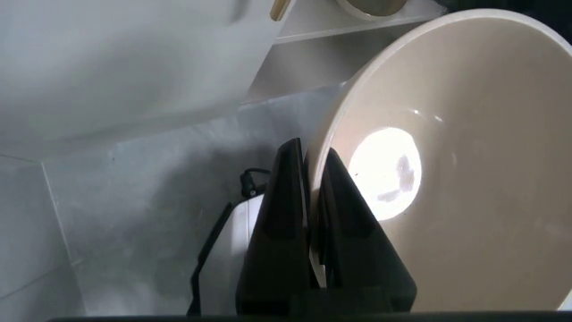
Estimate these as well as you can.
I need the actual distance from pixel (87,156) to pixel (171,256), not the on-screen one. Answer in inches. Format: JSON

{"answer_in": 11.9}

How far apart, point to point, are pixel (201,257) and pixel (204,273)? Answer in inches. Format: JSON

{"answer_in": 1.2}

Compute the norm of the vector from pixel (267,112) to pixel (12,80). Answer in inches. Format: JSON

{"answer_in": 24.0}

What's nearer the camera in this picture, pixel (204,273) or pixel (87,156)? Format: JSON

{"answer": "pixel (204,273)"}

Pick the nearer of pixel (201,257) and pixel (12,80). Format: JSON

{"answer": "pixel (12,80)"}

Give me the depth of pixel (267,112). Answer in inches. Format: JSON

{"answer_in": 32.0}

